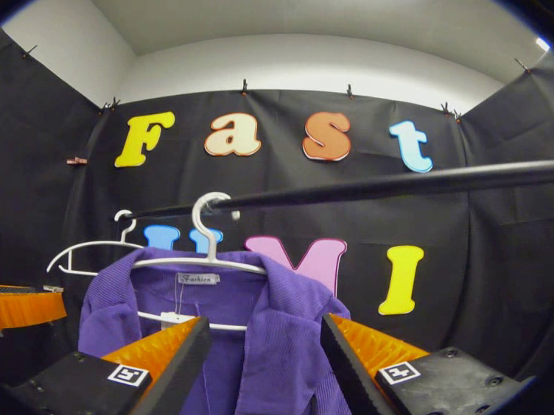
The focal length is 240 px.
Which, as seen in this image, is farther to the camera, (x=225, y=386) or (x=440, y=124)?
(x=440, y=124)

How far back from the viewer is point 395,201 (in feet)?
2.56

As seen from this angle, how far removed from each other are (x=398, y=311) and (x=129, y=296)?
0.78 metres

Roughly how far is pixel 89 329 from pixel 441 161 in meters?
1.19

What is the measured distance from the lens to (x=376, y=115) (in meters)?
0.89

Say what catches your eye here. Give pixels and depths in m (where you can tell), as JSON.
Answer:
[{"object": "empty hanger", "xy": [85, 255]}, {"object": "rail", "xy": [415, 183], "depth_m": 0.146}]

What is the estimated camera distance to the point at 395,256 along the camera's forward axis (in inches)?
27.93

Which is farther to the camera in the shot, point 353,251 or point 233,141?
point 233,141

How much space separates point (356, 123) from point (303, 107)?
0.772ft

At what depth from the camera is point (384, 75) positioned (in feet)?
4.55

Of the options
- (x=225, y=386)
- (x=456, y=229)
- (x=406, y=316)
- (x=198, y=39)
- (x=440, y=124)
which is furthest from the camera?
(x=198, y=39)

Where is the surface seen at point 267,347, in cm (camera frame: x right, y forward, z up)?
(-0.9, 22.8, -18.5)

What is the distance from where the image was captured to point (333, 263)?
0.70 meters

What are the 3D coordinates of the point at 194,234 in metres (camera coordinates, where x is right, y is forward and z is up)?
(-0.280, 0.755, -0.103)

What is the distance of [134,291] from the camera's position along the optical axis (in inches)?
10.21

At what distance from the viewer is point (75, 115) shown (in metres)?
0.76

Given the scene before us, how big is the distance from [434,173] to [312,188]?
0.10 metres

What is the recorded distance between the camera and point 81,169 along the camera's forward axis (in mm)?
810
